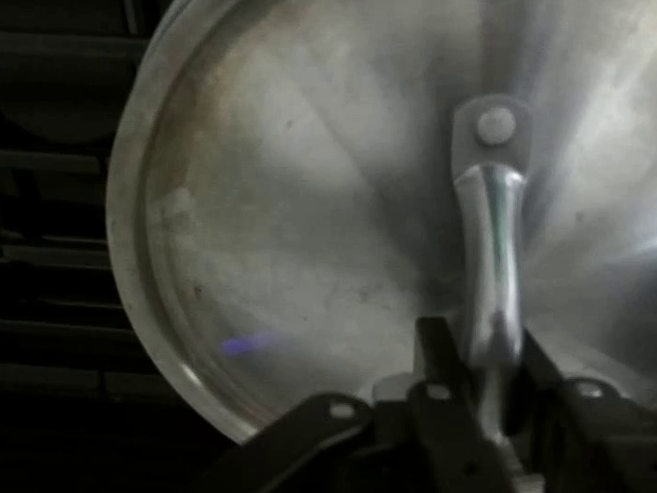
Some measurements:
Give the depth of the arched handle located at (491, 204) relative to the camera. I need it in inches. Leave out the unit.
6.1
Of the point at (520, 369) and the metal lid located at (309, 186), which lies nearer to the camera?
point at (520, 369)
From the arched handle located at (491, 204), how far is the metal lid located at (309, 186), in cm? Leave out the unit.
4.7
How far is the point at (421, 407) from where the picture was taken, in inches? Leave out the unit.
4.7
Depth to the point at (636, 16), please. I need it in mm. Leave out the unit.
149
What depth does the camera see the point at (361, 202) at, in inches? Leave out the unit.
6.9
